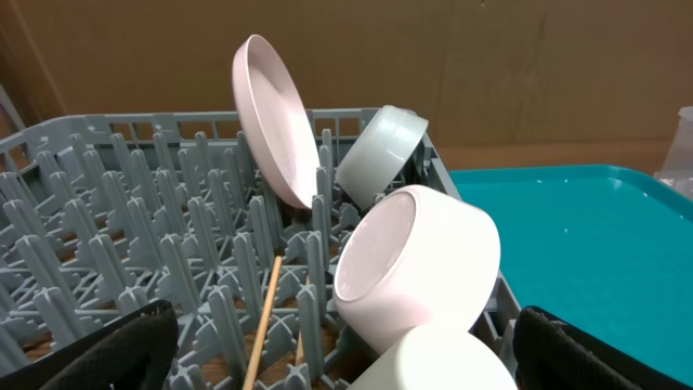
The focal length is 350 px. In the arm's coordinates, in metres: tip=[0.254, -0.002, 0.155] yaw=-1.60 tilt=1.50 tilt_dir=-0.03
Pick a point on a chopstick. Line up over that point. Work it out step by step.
Chopstick: pixel (264, 320)
Going straight down, the gripper lands: below the image
Offset right in the image ≈ -0.064 m
Offset up in the image ≈ 0.118 m
Image right, in the arm's axes = (cos(yaw), sin(yaw)) = (cos(-1.60), sin(-1.60)) = (-0.029, -1.000)
Image up, in the arm's axes = (-sin(yaw), cos(yaw)) = (1.000, -0.029)
Move = offset right × image right + offset up × image up = -0.064 × (-0.029, -1.000) + 0.118 × (1.000, -0.029) = (0.120, 0.061) m
New position = tip + move = (0.254, -0.002) + (0.120, 0.061) = (0.374, 0.059) m
Distance to move = √(0.120² + 0.061²) = 0.135 m
Lined up already (within 0.02 m)? 0.135 ≥ 0.02, so no
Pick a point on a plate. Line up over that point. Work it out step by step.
Plate: pixel (275, 119)
Going straight down, the gripper lands: below the image
Offset right in the image ≈ -0.083 m
Offset up in the image ≈ 0.324 m
Image right, in the arm's axes = (cos(yaw), sin(yaw)) = (cos(-1.60), sin(-1.60)) = (-0.029, -1.000)
Image up, in the arm's axes = (-sin(yaw), cos(yaw)) = (1.000, -0.029)
Move = offset right × image right + offset up × image up = -0.083 × (-0.029, -1.000) + 0.324 × (1.000, -0.029) = (0.326, 0.074) m
New position = tip + move = (0.254, -0.002) + (0.326, 0.074) = (0.580, 0.072) m
Distance to move = √(0.326² + 0.074²) = 0.334 m
Lined up already (within 0.02 m)? 0.334 ≥ 0.02, so no
